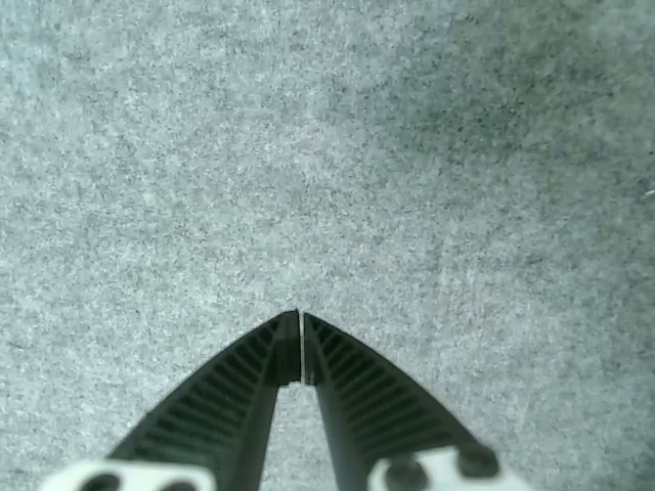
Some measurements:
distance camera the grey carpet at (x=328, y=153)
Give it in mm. That's 207 millimetres.
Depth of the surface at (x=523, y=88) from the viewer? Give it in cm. Maybe 19.2 centimetres.
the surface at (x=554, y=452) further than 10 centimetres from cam yep
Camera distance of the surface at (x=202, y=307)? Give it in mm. 231 millimetres.
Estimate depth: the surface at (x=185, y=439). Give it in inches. 3.3 inches.
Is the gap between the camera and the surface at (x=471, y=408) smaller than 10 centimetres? nope
